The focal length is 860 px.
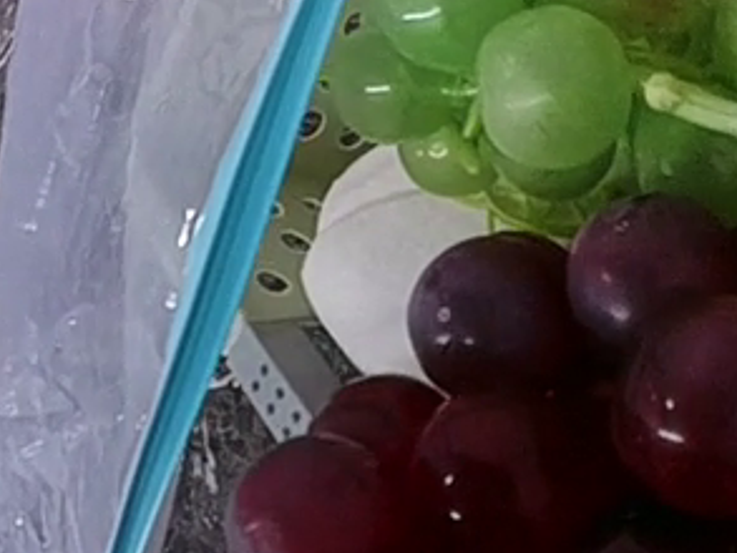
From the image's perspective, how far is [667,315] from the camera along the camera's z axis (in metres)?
0.080

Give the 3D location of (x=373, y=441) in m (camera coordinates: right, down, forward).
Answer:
(0.001, 0.018, 0.093)

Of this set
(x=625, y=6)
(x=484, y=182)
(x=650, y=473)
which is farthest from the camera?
(x=484, y=182)

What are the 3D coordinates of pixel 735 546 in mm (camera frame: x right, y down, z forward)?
(39, 27, 82)

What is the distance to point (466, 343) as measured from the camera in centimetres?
9.5

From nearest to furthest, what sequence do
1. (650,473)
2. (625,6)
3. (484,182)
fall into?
(650,473)
(625,6)
(484,182)

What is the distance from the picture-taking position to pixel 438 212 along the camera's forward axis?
147mm

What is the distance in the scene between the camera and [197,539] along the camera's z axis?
321 millimetres

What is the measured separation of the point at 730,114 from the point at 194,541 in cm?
28.5

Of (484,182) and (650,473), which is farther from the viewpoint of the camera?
(484,182)

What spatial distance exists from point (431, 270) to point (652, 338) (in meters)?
0.032

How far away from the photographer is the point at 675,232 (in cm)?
8.7

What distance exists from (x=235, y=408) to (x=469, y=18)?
0.230 meters

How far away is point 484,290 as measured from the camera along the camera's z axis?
0.096 metres

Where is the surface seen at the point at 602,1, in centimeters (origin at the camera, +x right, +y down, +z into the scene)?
(2.8, -3.2, 9.6)

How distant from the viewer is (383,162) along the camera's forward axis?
15.8 centimetres

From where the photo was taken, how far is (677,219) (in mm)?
88

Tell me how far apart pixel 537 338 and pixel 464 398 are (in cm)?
1.0

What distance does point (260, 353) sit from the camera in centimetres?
16.6

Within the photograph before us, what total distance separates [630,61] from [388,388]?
49 millimetres

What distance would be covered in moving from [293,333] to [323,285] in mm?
20

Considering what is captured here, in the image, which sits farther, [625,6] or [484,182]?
[484,182]
